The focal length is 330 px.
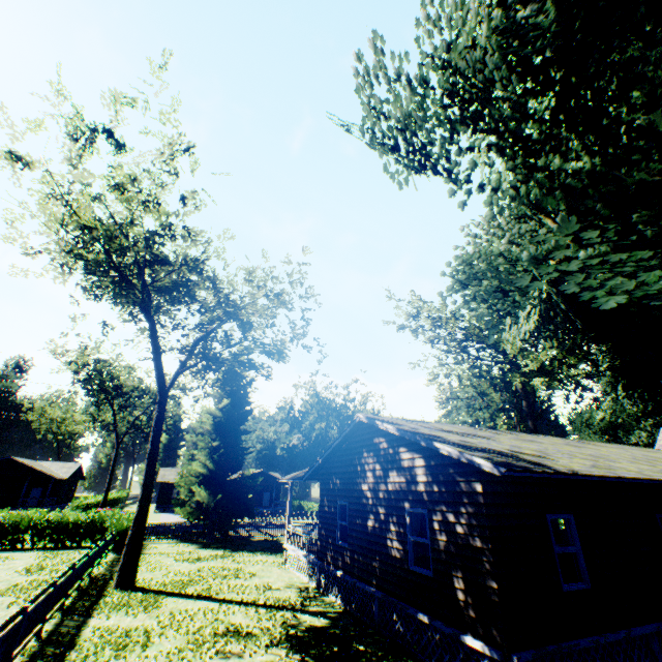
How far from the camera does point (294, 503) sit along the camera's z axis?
65562 mm

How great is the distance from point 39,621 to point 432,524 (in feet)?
36.7

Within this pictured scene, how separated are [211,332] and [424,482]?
1600cm

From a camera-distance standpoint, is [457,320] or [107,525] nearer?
[107,525]

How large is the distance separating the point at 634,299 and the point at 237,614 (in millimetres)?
16539

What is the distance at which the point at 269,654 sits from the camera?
8.80 metres

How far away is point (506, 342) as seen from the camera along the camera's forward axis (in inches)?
1143

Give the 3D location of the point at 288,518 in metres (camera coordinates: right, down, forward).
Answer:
(-2.55, 11.14, 19.64)

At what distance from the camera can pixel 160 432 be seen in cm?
1673

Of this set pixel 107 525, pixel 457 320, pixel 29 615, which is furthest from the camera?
pixel 457 320

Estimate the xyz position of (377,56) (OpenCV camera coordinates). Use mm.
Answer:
(1367, -8154, 9828)

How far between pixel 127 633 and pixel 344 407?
4408 cm

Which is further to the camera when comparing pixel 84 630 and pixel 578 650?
pixel 84 630

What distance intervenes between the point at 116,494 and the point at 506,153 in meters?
71.8

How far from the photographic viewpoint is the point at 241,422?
29.9m

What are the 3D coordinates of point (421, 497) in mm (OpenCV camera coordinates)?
(2670, 4898, 9766)

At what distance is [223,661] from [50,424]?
302 feet

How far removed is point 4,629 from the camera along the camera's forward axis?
22.4 feet

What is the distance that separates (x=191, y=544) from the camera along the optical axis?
971 inches

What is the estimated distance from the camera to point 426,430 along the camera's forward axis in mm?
10992

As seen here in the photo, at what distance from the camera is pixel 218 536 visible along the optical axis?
2733 cm

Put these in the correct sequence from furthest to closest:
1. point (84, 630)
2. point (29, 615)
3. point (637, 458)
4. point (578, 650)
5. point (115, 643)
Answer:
point (637, 458) → point (84, 630) → point (115, 643) → point (29, 615) → point (578, 650)
